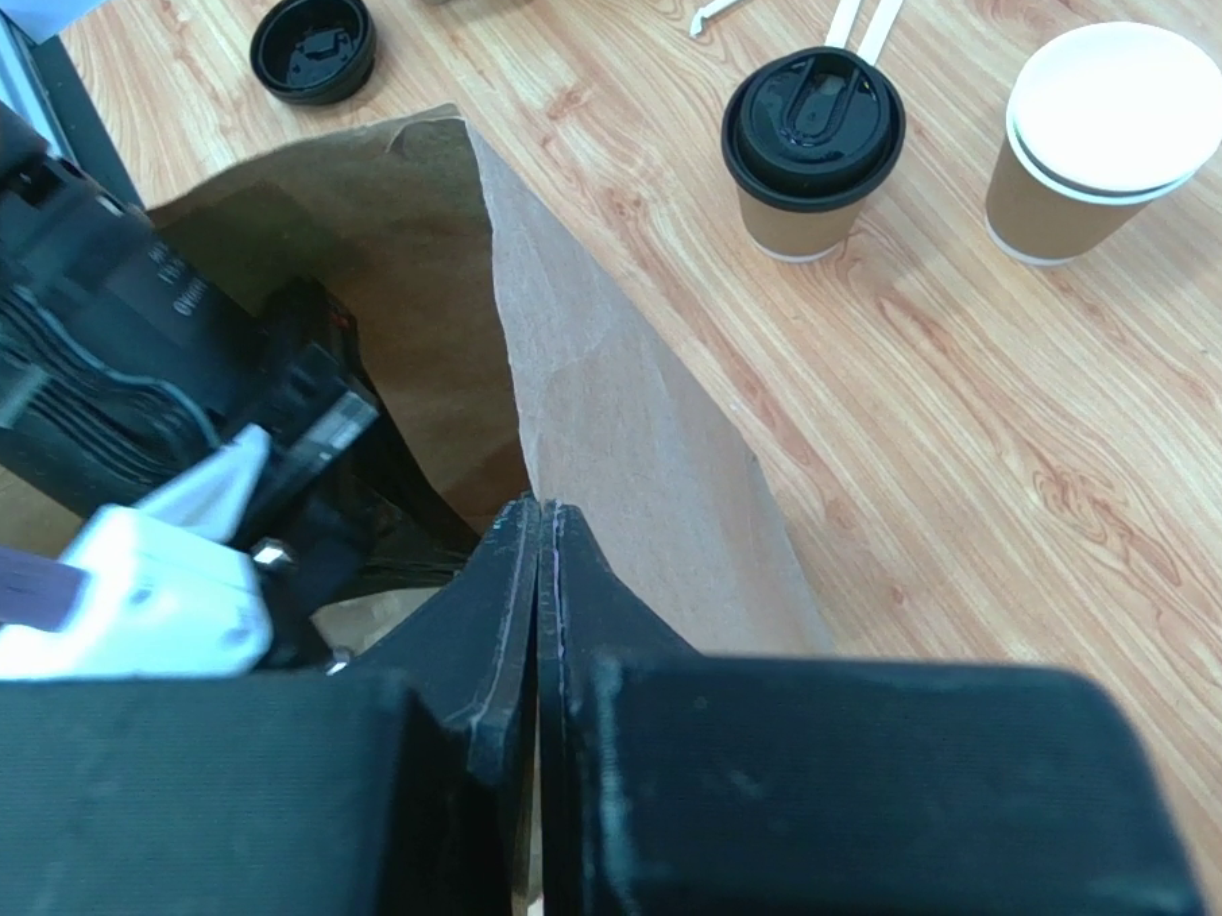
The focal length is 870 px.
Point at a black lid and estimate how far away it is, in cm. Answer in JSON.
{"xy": [815, 128], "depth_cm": 42.7}
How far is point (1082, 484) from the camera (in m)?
0.45
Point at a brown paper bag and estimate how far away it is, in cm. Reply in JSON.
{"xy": [414, 196], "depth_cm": 20.6}
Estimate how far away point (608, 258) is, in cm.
54.1
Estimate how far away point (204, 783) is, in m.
0.03
